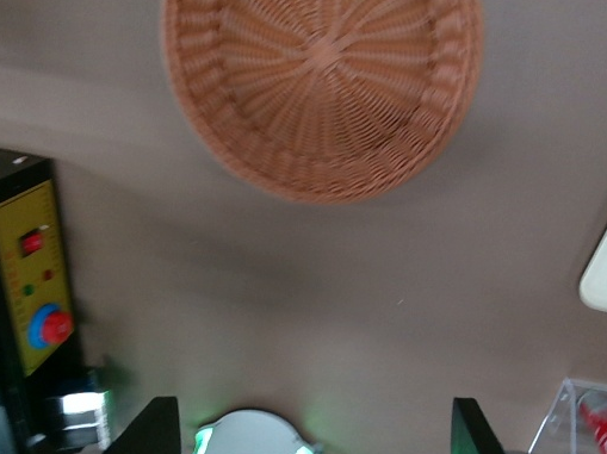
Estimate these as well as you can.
The axial distance from the jaws to the basket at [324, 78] is 34.7 centimeters.
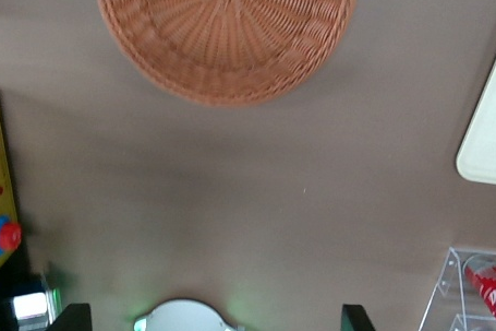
The axial distance from the jaws to the basket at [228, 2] is 39.3 centimeters.
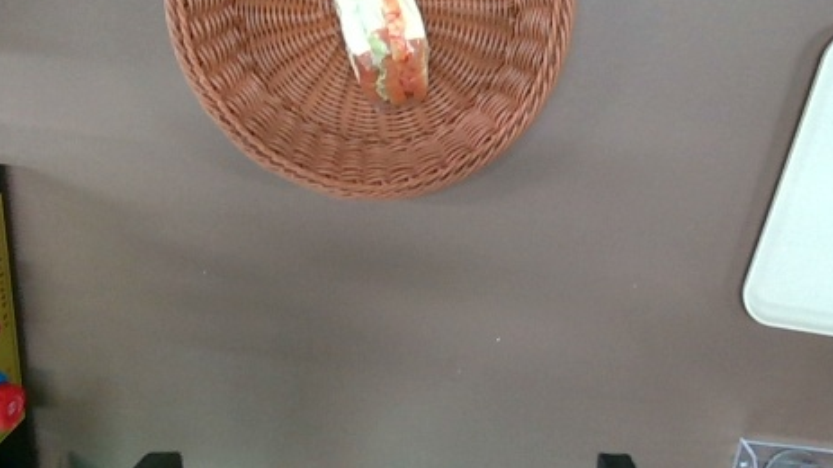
The axial distance from the jaws to the sandwich is 30.1 centimeters.
